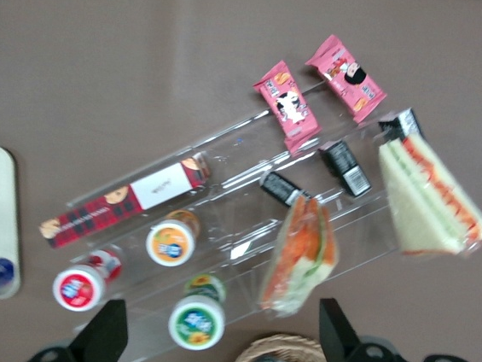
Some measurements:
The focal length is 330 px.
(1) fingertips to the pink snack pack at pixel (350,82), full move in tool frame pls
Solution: right by 6.2 inches, up by 6.5 inches, forward by 13.6 inches
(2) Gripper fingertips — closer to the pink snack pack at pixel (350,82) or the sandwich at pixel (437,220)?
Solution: sandwich
